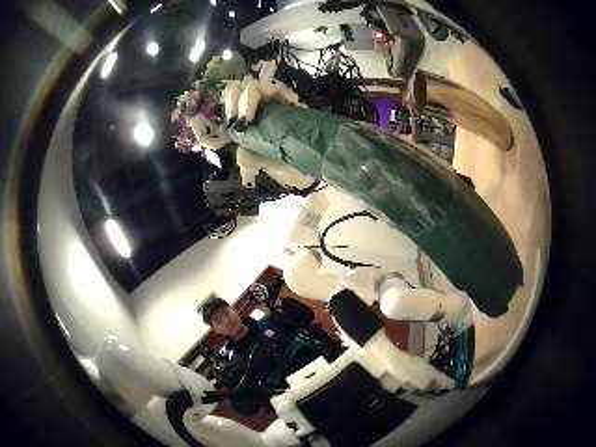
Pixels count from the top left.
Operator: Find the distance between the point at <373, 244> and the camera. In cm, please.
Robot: 204.7 cm
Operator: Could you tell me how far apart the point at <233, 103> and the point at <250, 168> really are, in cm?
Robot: 7.9 cm
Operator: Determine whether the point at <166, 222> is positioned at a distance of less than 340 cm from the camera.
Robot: yes
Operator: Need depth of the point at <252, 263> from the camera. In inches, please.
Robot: 91.4 in
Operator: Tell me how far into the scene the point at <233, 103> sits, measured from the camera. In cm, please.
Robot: 11.5 cm
